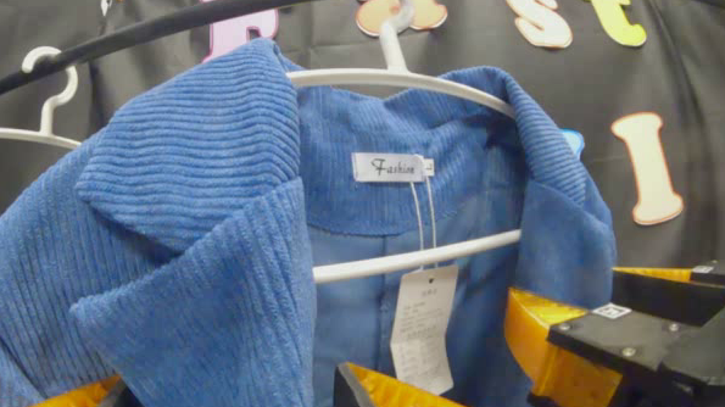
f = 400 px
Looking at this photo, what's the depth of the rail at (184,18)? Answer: 23.0 cm.
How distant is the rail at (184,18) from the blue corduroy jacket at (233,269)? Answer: 23.1 cm.
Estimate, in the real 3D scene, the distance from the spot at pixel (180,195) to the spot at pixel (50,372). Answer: 9.6 cm.
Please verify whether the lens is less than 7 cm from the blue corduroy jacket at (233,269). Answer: Nope.
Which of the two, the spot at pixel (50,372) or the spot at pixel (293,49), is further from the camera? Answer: The spot at pixel (293,49).
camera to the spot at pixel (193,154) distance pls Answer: 11.7 cm.
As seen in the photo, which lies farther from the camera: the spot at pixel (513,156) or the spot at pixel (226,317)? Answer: The spot at pixel (513,156).
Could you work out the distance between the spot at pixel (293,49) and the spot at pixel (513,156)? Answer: 86.7 cm.
